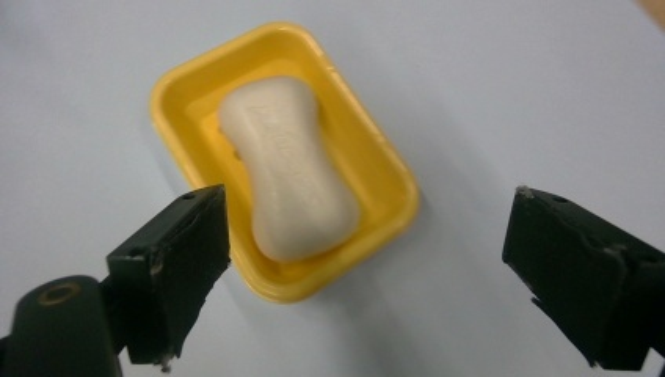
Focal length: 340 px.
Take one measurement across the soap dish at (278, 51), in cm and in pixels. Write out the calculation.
Physical span: about 12.8 cm
Edges: (217, 49), (352, 266)
Apparent span = sqrt((352 - 217)^2 + (266 - 49)^2) = 256 px
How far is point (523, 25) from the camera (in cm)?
24.2
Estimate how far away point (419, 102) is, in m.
0.219
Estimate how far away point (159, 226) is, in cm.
7.1
